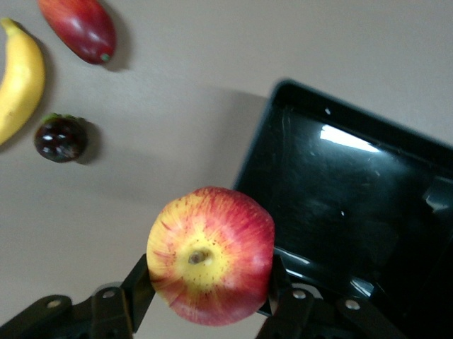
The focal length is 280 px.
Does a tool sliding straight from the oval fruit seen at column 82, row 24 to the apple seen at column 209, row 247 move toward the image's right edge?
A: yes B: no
A: yes

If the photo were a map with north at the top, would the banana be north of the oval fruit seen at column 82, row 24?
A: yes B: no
B: no

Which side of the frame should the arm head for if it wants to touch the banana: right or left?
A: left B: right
A: left

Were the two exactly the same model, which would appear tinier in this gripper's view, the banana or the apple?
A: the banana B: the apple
A: the banana

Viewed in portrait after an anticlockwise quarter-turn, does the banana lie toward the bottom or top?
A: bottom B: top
A: bottom

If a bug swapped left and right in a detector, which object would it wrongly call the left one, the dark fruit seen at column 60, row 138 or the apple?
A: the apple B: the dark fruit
A: the apple

